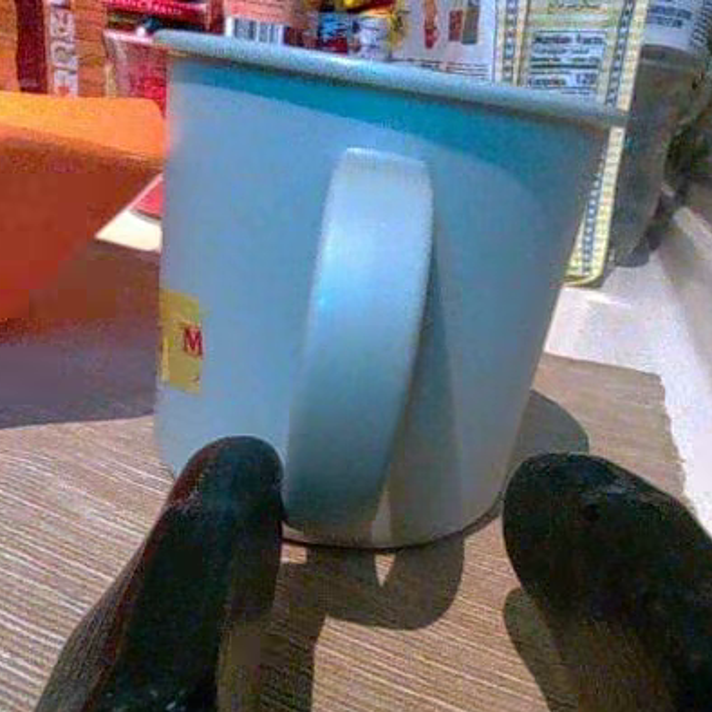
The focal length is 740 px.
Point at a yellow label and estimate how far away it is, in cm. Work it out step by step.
Position in the image: (179, 315)
Edge pixels: (181, 293), (181, 389)
Span in pixels = 389 - 293 = 96 px
True span: about 1.7 cm
Depth = focal length * true span / span in pixels = 740 * 1.7 / 96 = 13.1 cm
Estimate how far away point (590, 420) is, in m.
0.206
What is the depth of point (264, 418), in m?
0.119
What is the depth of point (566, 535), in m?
0.092
